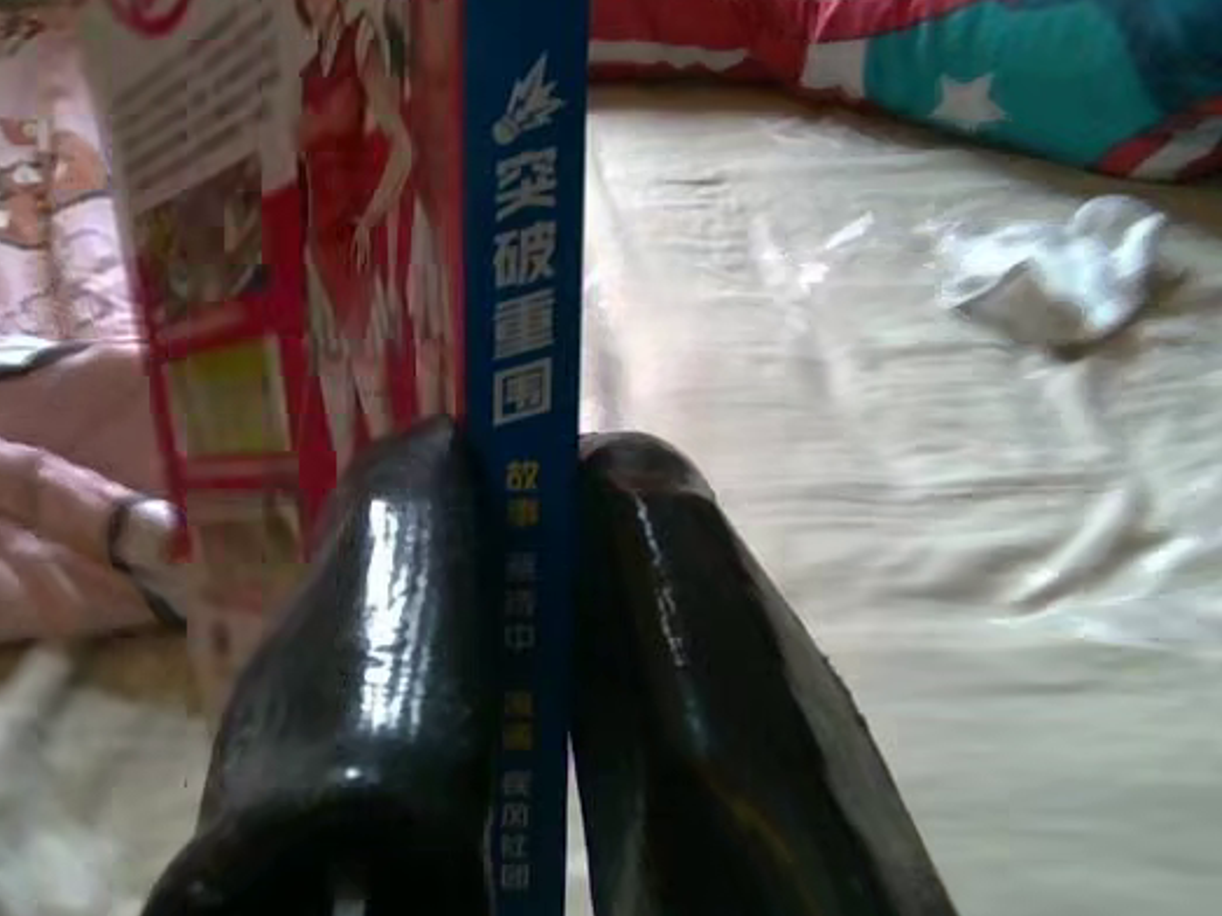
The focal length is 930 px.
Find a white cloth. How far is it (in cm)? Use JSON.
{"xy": [1054, 286], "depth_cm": 66.8}
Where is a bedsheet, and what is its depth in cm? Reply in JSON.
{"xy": [991, 519], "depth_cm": 54.1}
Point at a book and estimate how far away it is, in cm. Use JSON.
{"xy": [337, 75], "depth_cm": 12.4}
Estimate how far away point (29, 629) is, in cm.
47.8
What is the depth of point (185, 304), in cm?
19.1
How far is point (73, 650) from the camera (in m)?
0.480
